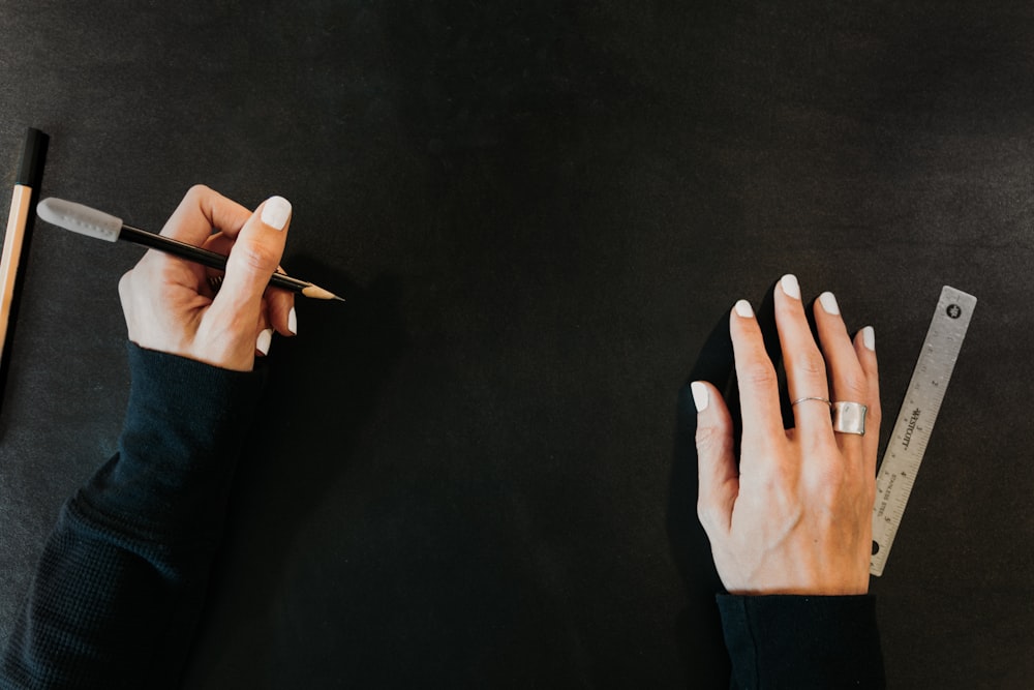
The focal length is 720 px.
Operator: What's the camera's distance to the metal ruler at (918, 418)?
Robot: 412 mm
Operator: Measure the metal ruler at (918, 418) to the surface at (967, 221), straight line.
Robot: 117 mm
Operator: If I'm looking through this camera, how far away is the surface at (393, 439)?
Robot: 406 mm
